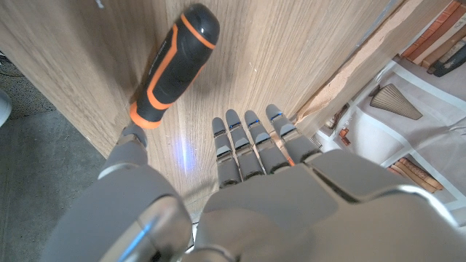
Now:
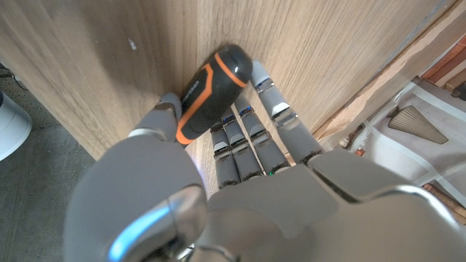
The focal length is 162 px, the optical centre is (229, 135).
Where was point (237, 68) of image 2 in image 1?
[203, 28]
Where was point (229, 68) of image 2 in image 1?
[195, 27]
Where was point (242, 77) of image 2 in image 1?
[209, 38]
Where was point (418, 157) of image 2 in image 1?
[395, 133]
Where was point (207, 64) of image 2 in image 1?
[174, 24]
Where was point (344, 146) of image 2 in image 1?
[330, 126]
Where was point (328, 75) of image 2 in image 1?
[305, 48]
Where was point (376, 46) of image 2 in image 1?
[352, 19]
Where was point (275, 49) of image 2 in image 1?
[248, 16]
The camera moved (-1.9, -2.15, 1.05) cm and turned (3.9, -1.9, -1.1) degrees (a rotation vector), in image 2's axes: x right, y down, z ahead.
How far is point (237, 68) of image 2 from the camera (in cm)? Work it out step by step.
Match in image 1: (203, 28)
Lens distortion: small, but non-square pixels can throw off triangulation
Depth by eye ≈ 11.2 cm
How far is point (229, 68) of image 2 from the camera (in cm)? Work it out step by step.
Match in image 1: (195, 27)
Lens distortion: small, but non-square pixels can throw off triangulation
Depth by eye ≈ 11.2 cm
